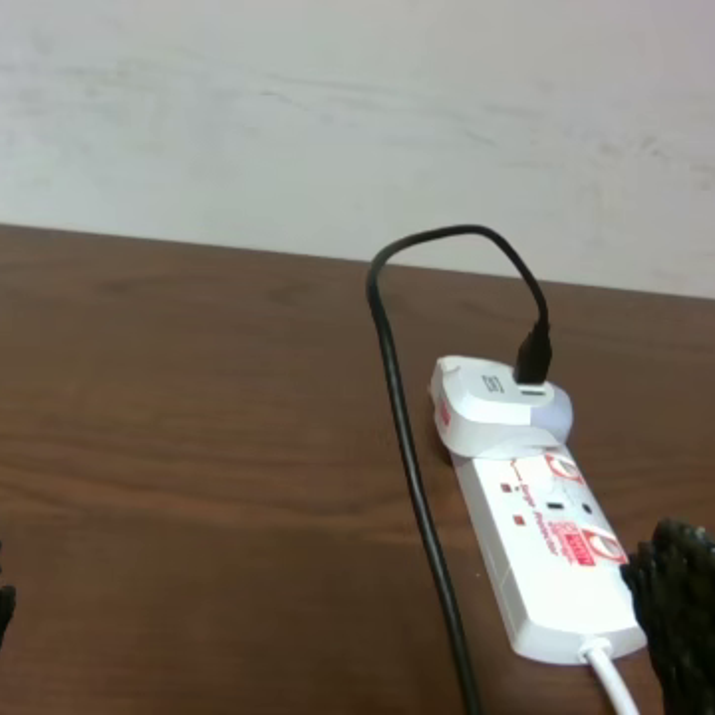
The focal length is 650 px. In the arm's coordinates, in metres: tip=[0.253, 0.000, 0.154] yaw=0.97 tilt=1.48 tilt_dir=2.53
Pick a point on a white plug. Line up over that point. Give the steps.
White plug: pixel (497, 404)
Where the gripper would land: below the picture
Error right in the picture ≈ 0.116 m
Error up in the picture ≈ 0.222 m
Picture right, in the arm's axes = (cos(yaw), sin(yaw)) = (cos(0.97), sin(0.97)) = (0.565, 0.825)
Picture up, in the arm's axes = (-sin(yaw), cos(yaw)) = (-0.825, 0.565)
Move = error right * picture right + error up * picture up = 0.116 * (0.565, 0.825) + 0.222 * (-0.825, 0.565) = (-0.118, 0.221) m
Goal = tip + move = (0.253, 0.000) + (-0.118, 0.221) = (0.135, 0.221) m
Distance to move = sqrt((-0.118)^2 + 0.221^2) = 0.251 m
Already lined up (within 0.02 m)? 0.251 >= 0.02, so no
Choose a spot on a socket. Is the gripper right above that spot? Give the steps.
Socket: pixel (547, 527)
Where the gripper would land: below the picture
Error right in the picture ≈ 0.133 m
Error up in the picture ≈ 0.164 m
Picture right, in the arm's axes = (cos(yaw), sin(yaw)) = (cos(0.97), sin(0.97)) = (0.565, 0.825)
Picture up, in the arm's axes = (-sin(yaw), cos(yaw)) = (-0.825, 0.565)
Move = error right * picture right + error up * picture up = 0.133 * (0.565, 0.825) + 0.164 * (-0.825, 0.565) = (-0.060, 0.202) m
Goal = tip + move = (0.253, 0.000) + (-0.060, 0.202) = (0.193, 0.202) m
Distance to move = sqrt((-0.060)^2 + 0.202^2) = 0.211 m
Lined up (within 0.02 m)? 0.211 >= 0.02, so no
